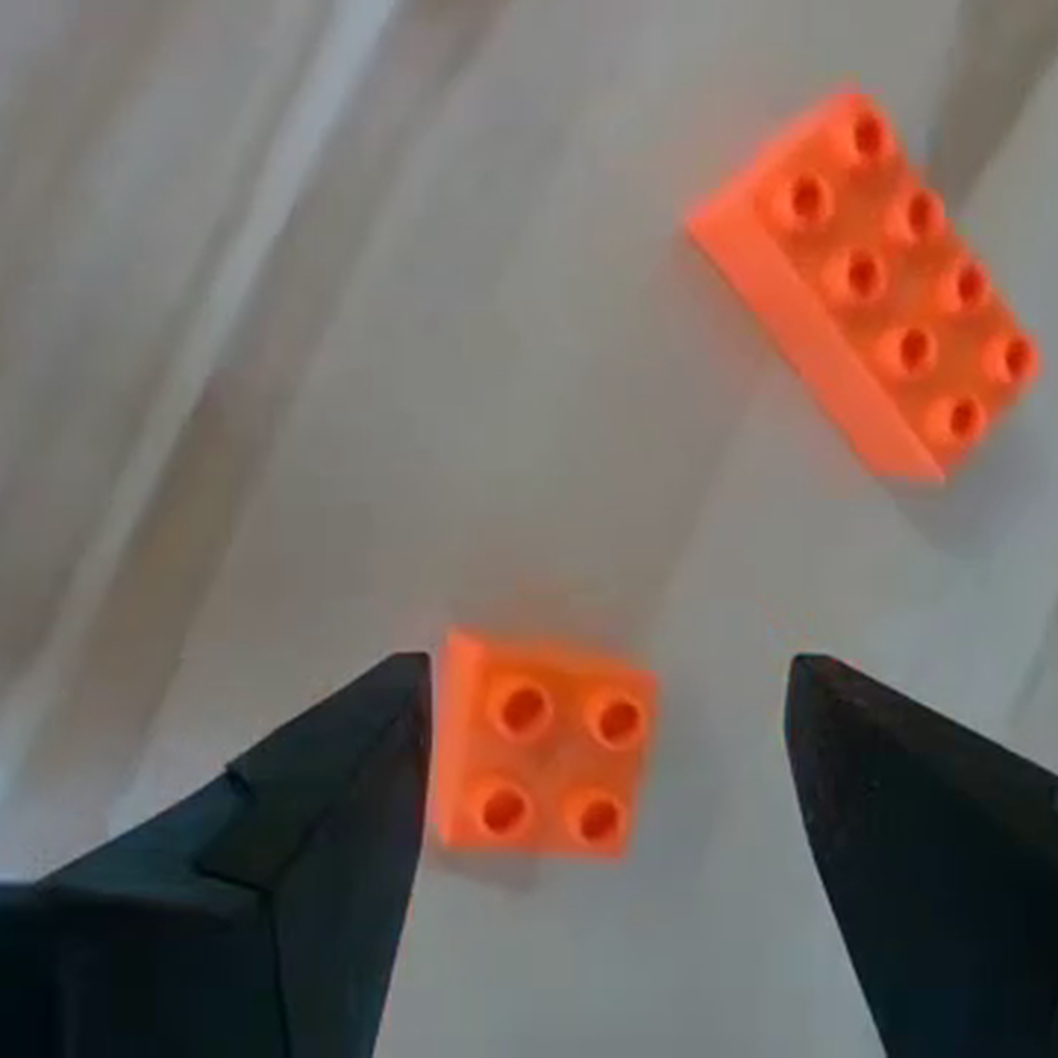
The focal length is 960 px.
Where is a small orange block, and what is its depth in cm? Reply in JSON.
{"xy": [548, 706], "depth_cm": 15.7}
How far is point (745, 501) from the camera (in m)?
0.190
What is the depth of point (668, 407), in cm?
18.2
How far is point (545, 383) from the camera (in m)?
0.173
